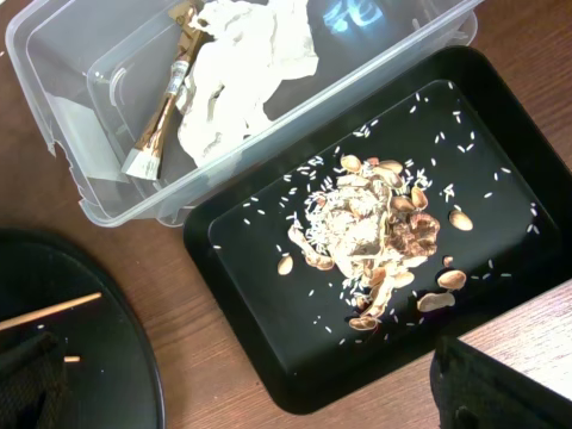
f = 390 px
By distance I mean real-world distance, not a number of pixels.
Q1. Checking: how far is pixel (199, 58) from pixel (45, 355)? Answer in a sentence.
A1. I'd say 29.1 centimeters.

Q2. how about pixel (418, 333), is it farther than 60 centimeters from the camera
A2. no

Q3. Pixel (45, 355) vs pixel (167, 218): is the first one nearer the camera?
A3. yes

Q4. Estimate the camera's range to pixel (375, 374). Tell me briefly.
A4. Around 30.6 centimeters.

